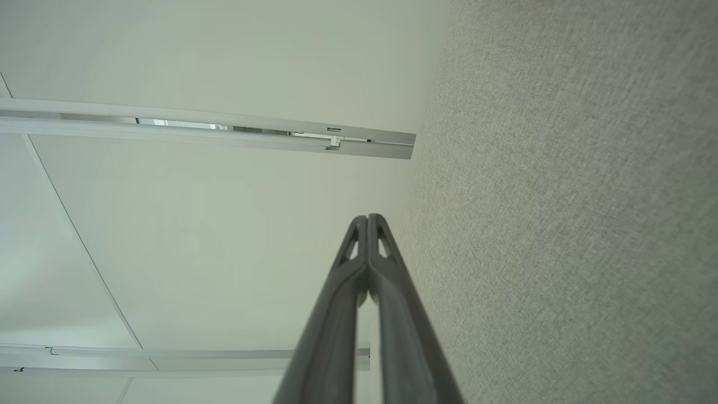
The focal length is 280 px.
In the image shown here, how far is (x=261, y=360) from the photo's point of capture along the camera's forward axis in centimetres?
117.1

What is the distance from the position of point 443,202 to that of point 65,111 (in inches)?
35.67

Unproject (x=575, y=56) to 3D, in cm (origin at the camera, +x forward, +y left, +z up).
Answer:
(14.9, -12.0, 8.0)

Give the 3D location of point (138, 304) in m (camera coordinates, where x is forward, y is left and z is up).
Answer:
(1.004, 0.828, -0.390)

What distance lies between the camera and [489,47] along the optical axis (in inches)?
9.09

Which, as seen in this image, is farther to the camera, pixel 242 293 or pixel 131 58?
pixel 242 293

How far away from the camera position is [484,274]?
215mm

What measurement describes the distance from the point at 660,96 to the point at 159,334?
58.94 inches

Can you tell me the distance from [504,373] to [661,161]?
0.529 feet

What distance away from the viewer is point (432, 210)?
0.32 metres

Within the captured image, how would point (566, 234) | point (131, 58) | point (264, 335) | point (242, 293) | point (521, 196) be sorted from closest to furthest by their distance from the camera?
point (566, 234), point (521, 196), point (131, 58), point (242, 293), point (264, 335)

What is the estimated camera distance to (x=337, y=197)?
2.711ft

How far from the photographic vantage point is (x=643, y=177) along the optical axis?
4.56 inches

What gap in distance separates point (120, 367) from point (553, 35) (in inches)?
70.02

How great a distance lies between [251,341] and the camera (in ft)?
3.84

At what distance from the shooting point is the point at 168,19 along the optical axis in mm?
565

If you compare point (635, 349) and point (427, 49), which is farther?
point (427, 49)

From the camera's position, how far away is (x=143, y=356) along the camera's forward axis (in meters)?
1.15

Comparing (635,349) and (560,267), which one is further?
(560,267)

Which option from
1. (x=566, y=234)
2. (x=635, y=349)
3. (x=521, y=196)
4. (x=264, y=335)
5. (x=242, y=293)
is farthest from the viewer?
(x=264, y=335)

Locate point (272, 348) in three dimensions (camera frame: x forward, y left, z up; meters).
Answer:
(1.211, 0.384, -0.657)

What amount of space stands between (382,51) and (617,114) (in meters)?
0.59

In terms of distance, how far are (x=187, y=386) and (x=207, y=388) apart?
0.327 ft
